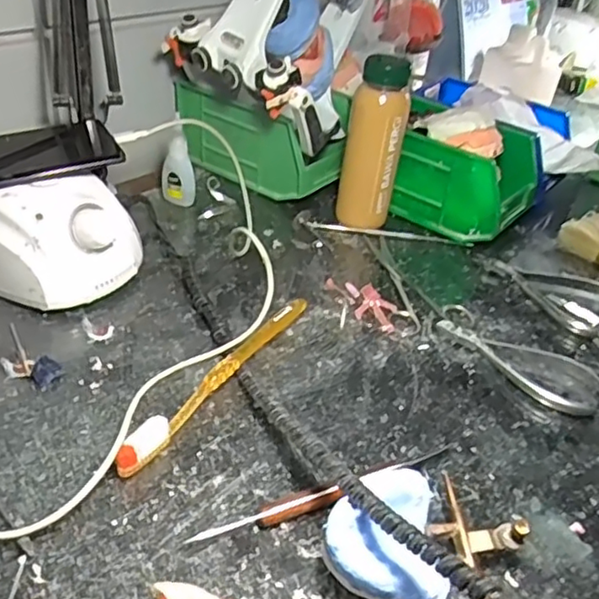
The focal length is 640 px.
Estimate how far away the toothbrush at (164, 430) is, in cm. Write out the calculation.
Opposite edges: (116, 470), (305, 300)
True span across the view ≈ 16.8 cm
Span in pixels = √((305 − 116)² + (470 − 300)²) = 254 px
Distance from the camera = focal length × true span / span in pixels = 640 × 16.8 / 254 = 42.3 cm
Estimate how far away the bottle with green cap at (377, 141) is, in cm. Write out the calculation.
Opposite edges: (388, 54), (359, 229)
True span across the view ≈ 16.0 cm
Span in pixels = √((388 − 359)² + (229 − 54)²) = 177 px
Distance from the camera = focal length × true span / span in pixels = 640 × 16.0 / 177 = 57.9 cm
